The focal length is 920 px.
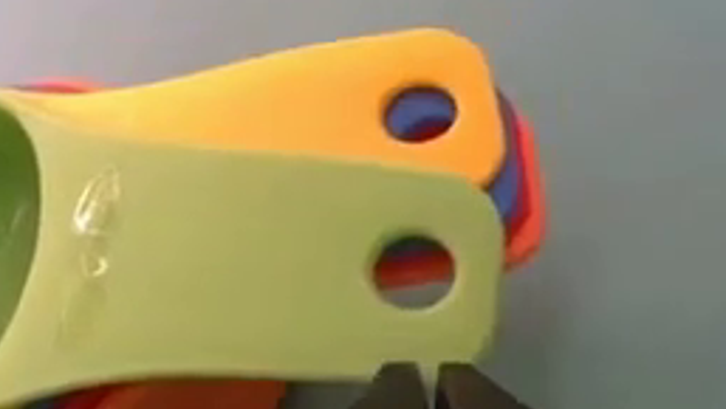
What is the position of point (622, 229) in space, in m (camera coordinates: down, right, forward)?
(0.005, 0.046, 0.164)

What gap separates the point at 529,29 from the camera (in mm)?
189

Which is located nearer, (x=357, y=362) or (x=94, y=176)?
(x=357, y=362)

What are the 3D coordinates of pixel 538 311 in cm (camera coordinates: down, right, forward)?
(2.0, 3.2, 16.7)

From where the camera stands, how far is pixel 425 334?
0.120 metres

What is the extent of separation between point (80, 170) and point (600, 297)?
0.298ft

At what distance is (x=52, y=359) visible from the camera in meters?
0.133

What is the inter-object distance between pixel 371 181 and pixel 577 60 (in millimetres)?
73

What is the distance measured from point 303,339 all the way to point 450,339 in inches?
0.77

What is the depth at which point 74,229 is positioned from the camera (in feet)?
0.455

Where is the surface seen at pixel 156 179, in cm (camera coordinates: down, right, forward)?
(-0.4, -3.1, 13.6)

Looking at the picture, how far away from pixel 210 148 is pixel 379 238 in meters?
0.030

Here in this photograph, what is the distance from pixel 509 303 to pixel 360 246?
0.181ft

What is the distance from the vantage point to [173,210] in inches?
5.24

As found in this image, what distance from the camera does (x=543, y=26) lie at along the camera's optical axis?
0.188 m

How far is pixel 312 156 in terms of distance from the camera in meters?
0.130

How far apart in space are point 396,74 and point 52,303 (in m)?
0.062

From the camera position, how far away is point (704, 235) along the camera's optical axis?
15.7cm

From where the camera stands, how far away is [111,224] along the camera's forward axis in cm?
13.6
